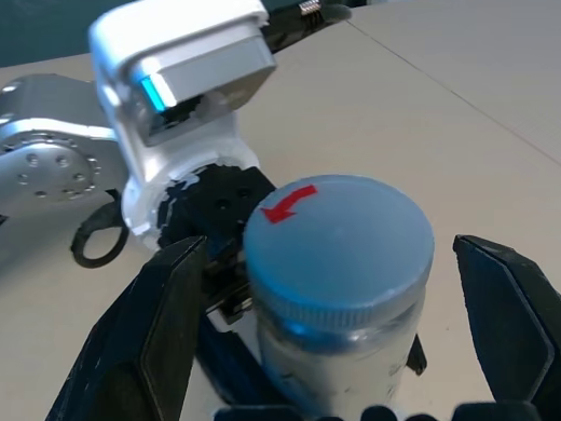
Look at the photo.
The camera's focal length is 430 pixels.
Query: What's the range from the camera to point column 97, row 308? Answer in cm. Tell me briefly.
Result: The depth of point column 97, row 308 is 34.3 cm.
Query: What's the range from the camera to point column 148, row 361? Answer in cm. Tell me briefly.
Result: The depth of point column 148, row 361 is 7.8 cm.
Query: What's the range from the camera to point column 433, row 329? Answer in cm. Tell me briefly.
Result: The depth of point column 433, row 329 is 32.6 cm.
Query: What's the range from the camera to point column 1, row 396? Answer in cm. Tell me briefly.
Result: The depth of point column 1, row 396 is 29.0 cm.
Query: What's the range from the camera to point column 490, row 257? Answer in cm. Tell me briefly.
Result: The depth of point column 490, row 257 is 10.1 cm.
Query: What's the range from the camera to point column 236, row 80? Answer in cm. Tell me briefly.
Result: The depth of point column 236, row 80 is 14.3 cm.
Query: Compute the depth of point column 473, row 139 in camera coordinates. Answer in cm. Tell me briefly.
Result: From where the picture was taken, point column 473, row 139 is about 51.0 cm away.
